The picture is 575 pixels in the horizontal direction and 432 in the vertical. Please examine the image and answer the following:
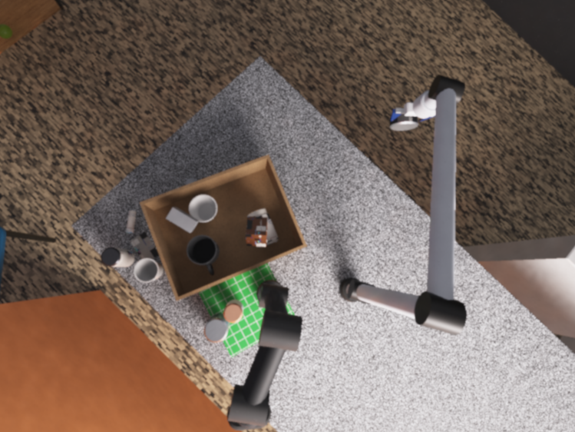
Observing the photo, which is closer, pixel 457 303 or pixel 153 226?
pixel 457 303

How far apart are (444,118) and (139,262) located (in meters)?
0.879

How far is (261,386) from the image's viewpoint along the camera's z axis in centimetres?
72.2

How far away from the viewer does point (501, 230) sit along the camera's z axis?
91.04 inches

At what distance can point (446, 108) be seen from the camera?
2.787ft

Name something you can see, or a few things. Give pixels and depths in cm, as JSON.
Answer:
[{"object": "can", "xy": [117, 257], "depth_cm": 102.9}, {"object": "battery", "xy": [130, 222], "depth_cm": 115.6}, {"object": "box", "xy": [256, 231], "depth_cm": 106.3}]

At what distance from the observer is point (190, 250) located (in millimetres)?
1136

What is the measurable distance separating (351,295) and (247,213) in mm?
418

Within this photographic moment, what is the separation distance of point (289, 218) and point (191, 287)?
1.214ft

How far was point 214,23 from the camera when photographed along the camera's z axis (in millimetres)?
2312

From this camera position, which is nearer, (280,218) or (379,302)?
(379,302)

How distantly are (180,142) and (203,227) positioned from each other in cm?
29.4

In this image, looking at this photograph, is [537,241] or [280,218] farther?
[537,241]

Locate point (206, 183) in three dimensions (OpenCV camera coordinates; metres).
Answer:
(-0.244, -0.099, 1.129)

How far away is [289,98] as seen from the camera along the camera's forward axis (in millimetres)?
1288

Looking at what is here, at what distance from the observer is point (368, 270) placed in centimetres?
123.2

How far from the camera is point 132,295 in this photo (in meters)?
2.040

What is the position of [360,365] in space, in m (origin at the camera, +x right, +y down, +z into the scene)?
(0.230, 0.471, 1.186)
